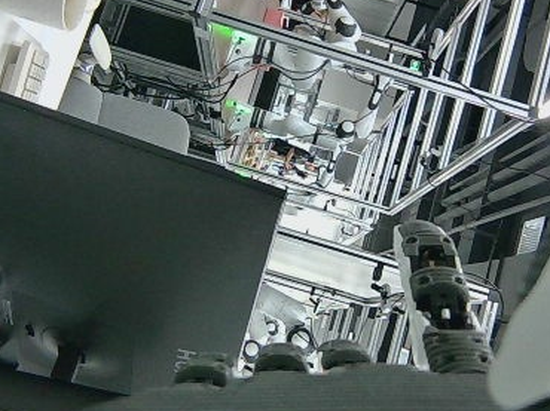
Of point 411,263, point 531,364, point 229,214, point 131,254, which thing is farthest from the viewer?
point 131,254

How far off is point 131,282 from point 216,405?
0.508m

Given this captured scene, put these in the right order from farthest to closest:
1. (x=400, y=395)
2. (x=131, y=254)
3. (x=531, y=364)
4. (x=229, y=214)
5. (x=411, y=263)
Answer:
(x=131, y=254), (x=229, y=214), (x=411, y=263), (x=400, y=395), (x=531, y=364)

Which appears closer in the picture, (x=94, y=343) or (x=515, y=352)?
(x=515, y=352)

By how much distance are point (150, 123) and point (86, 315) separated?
1255 millimetres

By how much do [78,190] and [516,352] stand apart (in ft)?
1.648

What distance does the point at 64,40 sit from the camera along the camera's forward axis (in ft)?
3.591

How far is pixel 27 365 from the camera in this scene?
2.381 feet

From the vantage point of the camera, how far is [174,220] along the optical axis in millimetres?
535

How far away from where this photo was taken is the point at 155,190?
20.53 inches

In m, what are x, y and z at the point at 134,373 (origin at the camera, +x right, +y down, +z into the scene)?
(-0.137, 0.164, 0.679)

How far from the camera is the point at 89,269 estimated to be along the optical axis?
23.50 inches

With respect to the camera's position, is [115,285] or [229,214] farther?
[115,285]

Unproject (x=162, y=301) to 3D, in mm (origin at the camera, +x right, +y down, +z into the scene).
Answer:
(-97, 83, 600)

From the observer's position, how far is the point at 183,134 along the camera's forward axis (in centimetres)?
187.3

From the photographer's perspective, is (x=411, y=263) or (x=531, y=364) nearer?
(x=531, y=364)

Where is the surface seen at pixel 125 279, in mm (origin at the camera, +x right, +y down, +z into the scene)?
(-127, 63, 593)

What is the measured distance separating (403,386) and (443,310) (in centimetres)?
10.5

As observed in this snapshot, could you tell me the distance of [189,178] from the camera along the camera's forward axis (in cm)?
50.7

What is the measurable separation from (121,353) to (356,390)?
23.63 inches

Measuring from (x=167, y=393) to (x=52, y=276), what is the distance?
1.804 ft

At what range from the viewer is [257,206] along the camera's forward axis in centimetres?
50.7

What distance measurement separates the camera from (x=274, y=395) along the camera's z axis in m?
0.104
